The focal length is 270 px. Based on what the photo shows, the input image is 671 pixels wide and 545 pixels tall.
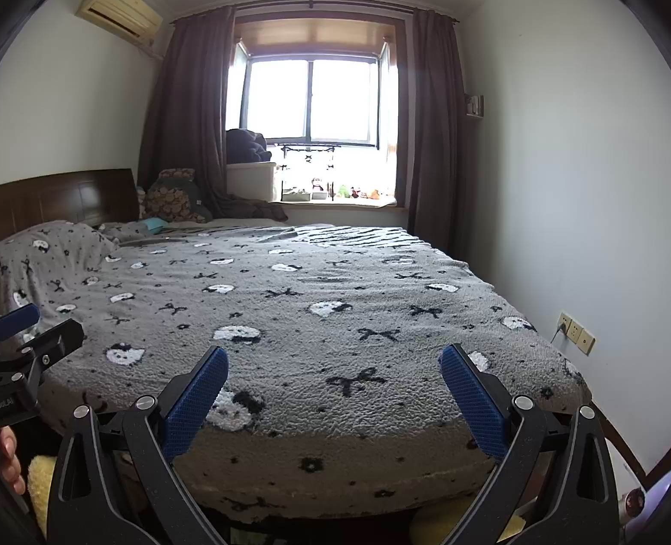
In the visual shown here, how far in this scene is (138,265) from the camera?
821mm

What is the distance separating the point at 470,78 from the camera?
150.5 centimetres

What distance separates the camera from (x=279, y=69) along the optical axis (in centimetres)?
213.7

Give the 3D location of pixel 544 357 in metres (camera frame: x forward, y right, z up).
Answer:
(0.374, 0.405, -0.162)

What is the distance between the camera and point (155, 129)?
1515mm

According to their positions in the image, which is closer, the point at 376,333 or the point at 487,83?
the point at 376,333

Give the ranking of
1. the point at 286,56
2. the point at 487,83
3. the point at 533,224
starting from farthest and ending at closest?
1. the point at 286,56
2. the point at 487,83
3. the point at 533,224

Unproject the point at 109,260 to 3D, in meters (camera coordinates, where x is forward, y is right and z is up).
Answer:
(0.842, -0.984, 0.054)

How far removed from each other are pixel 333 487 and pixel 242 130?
2156 mm

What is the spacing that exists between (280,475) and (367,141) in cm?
273.0

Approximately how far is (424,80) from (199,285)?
2022mm

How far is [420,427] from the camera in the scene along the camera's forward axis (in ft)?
0.92

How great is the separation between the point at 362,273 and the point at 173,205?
1.57 meters

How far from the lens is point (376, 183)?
2.54m

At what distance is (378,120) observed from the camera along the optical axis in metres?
2.33

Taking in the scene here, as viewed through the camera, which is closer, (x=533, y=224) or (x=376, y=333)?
(x=376, y=333)

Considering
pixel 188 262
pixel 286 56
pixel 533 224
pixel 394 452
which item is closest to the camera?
pixel 394 452

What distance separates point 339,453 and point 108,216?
1.87 m

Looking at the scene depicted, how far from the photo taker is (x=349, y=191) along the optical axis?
8.472 ft

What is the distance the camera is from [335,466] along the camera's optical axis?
0.26 metres

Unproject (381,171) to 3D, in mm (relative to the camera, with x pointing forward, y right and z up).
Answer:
(2366, 440, 964)

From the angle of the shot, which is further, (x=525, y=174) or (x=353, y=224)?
(x=353, y=224)

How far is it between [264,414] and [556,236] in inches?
57.09
